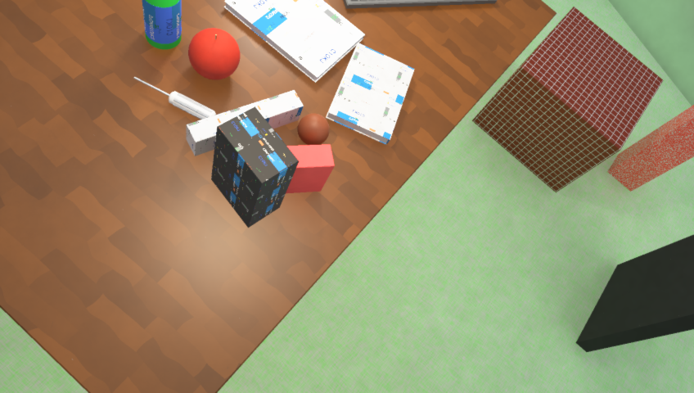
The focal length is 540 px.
Give me the depth of the box seen at (269, 108). Report lengths in centimetres. Roughly is fine. Leave out the unit. 87
How much distance separates the camera from the screwdriver seen at (186, 103)? Report lengths in centimetres. Roughly is fine. Leave out the unit. 86
What's the length of the vector from the ball seen at (313, 129) to the screwdriver seen at (186, 103)? Report lengths in centimetres. Roughly is fine. Leave out the unit. 21
Checking: how far is the ball seen at (313, 129) from my camera right now? Report lengths in centimetres. Roughly is fine. Leave out the unit. 87
the depth at pixel (100, 70)? Report lengths in centimetres. Roughly is fine. Leave out the unit. 87
